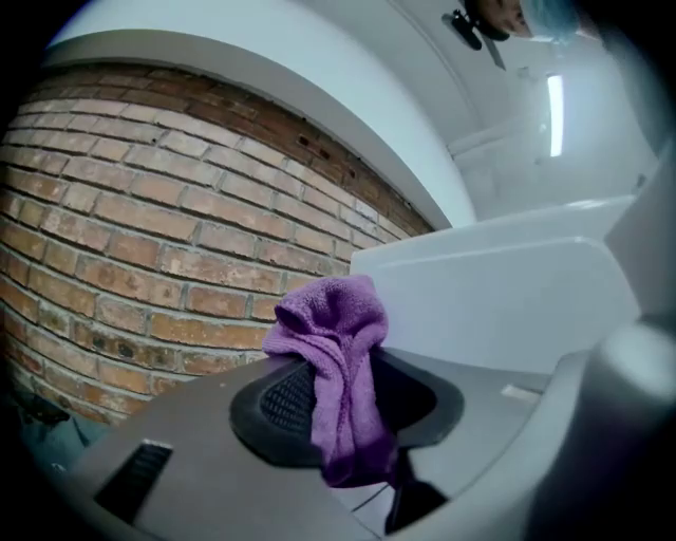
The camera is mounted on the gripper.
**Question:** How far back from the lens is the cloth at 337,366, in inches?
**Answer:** 3.5 inches

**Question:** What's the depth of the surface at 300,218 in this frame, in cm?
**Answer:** 37.3 centimetres

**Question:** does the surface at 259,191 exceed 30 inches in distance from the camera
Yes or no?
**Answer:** No

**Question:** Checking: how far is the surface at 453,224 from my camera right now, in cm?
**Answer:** 82.5 centimetres

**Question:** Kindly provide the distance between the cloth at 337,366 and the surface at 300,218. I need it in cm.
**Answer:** 35.2 centimetres

